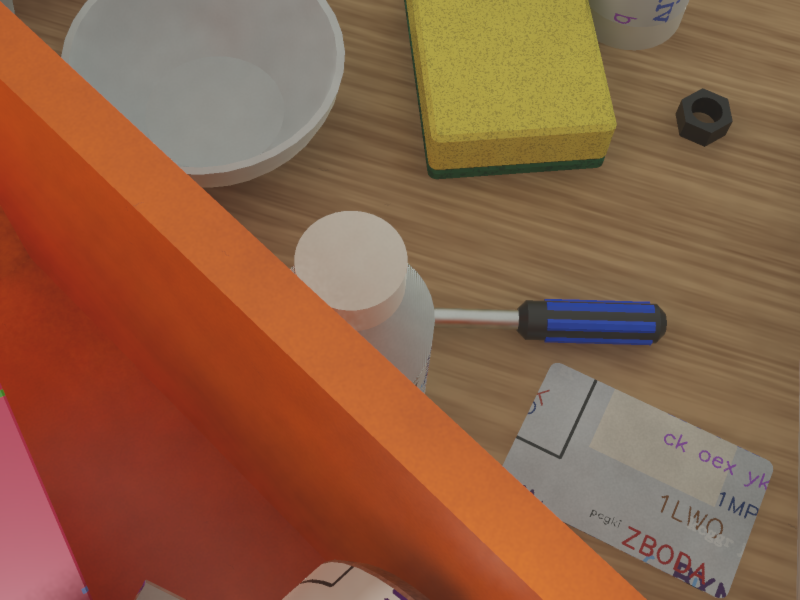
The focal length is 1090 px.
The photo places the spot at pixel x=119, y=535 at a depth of 0.367 m.
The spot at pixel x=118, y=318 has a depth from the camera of 0.350 m.
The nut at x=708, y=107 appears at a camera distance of 0.451 m.
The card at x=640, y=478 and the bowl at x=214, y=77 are 0.233 m apart.
